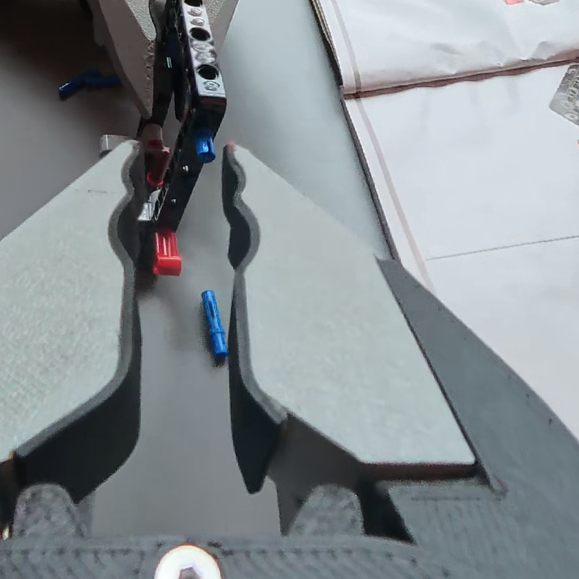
distance from camera to pixel (562,45)?
1) 0.525 m
2) 0.112 m
3) 0.243 m
=> 3) 0.243 m
how much deeper in the frame is pixel (183,223) than pixel (188,392)
=> 0.030 m.
how far between pixel (562,45) and pixel (95,497)
1) 0.535 m
2) 0.248 m
=> 2) 0.248 m
How far from pixel (188,392) is pixel (67,159)?
1) 0.223 m
2) 0.036 m
3) 0.066 m
4) 0.121 m
=> 4) 0.121 m
whether pixel (95,497) is farther from the viewer than pixel (239,82)
1) Yes
2) No
=> 2) No
what depth is pixel (67,159) at
1) 0.418 m
2) 0.759 m
3) 0.230 m
=> 3) 0.230 m
